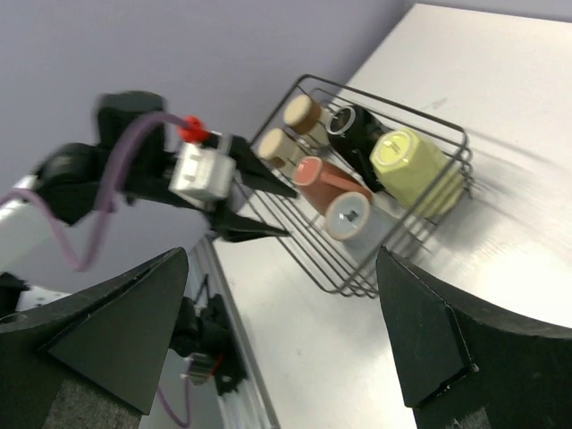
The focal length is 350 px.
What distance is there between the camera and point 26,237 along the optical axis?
386 mm

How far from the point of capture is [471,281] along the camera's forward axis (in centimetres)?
42.7

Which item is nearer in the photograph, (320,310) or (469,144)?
(469,144)

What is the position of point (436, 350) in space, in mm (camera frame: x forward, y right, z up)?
(86, 35, -34)

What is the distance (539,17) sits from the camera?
0.522 meters

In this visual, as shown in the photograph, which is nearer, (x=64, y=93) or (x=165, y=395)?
(x=64, y=93)

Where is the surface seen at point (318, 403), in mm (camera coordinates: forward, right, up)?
(494, 36, -270)

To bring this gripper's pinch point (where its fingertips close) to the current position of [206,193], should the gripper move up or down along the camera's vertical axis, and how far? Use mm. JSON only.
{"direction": "up", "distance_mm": 36}

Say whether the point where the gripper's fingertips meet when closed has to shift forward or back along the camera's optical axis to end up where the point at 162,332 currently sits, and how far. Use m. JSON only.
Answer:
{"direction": "back", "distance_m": 0.028}

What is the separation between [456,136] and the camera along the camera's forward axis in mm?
529

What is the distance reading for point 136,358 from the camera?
10.2 centimetres

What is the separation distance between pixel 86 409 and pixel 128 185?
30.6cm

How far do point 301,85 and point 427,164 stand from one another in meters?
0.457

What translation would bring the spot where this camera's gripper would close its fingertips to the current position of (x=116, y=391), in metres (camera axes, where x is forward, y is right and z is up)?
(-0.058, -0.041, -0.028)

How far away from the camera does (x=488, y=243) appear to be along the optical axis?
43.3cm

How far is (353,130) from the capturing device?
19.39 inches

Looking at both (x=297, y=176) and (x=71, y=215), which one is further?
(x=297, y=176)

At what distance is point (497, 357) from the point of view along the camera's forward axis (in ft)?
0.197

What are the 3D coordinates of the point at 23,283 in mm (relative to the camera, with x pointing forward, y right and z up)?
(492, -381, -101)

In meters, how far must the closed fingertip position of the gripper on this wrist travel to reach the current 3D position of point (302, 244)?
0.506

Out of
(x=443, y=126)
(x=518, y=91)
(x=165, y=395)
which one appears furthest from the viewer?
(x=165, y=395)

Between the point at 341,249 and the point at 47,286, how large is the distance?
0.688 metres

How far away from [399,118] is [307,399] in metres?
0.482

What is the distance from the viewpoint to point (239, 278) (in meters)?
0.739

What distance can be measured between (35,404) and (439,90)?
2.126 feet

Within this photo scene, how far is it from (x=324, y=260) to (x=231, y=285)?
0.250 m

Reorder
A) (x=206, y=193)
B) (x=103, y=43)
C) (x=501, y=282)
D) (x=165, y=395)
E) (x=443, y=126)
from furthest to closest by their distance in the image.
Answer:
(x=165, y=395)
(x=103, y=43)
(x=443, y=126)
(x=501, y=282)
(x=206, y=193)
